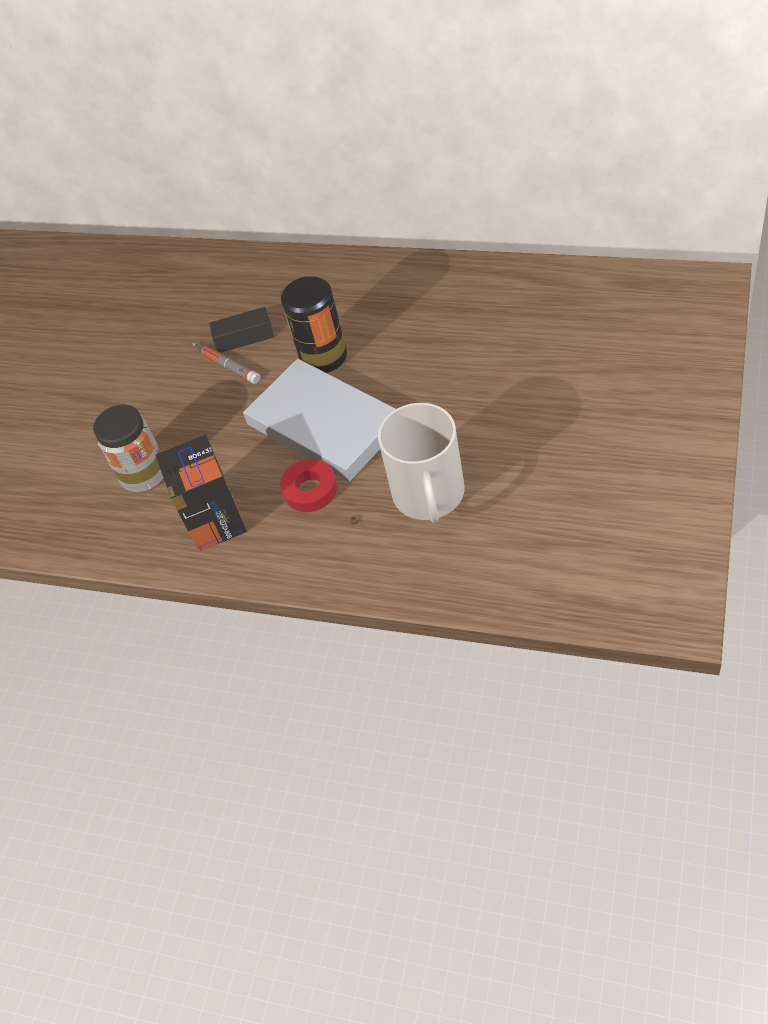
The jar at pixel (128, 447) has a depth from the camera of 4.5 ft.
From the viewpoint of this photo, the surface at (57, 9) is 5.0 ft away.
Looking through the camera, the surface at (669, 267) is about 5.0 ft away.
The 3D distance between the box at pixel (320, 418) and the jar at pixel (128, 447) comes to 0.8 ft.
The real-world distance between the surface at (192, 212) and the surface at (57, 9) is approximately 1.2 ft.
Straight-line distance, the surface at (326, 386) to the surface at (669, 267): 1.6 ft.
